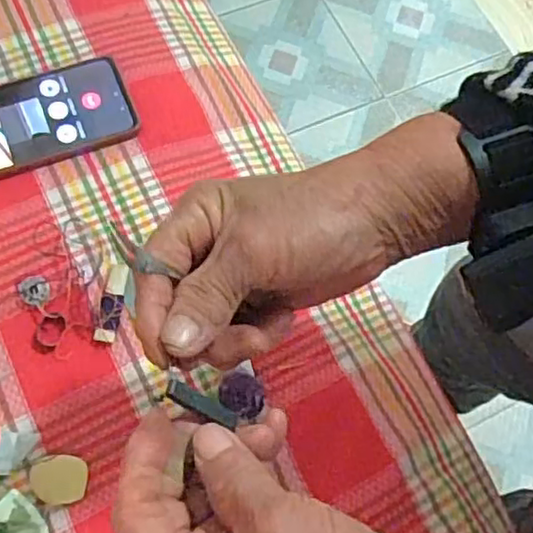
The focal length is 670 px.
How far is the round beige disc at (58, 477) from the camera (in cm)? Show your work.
Endpoints: (28, 478), (88, 478)
Real size ≈ 4.0 cm
Apparent size = 88 - 28 = 60 px
Distance from the camera = focal length · real size / apparent size = 670 · 4.0 / 60 = 44.7 cm
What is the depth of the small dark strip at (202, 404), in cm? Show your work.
Endpoints: (166, 386), (238, 424)
Real size ≈ 3.4 cm
Apparent size = √((238 - 166)² + (424 - 386)²) = 81 px
Distance from the camera = focal length · real size / apparent size = 670 · 3.4 / 81 = 28.1 cm
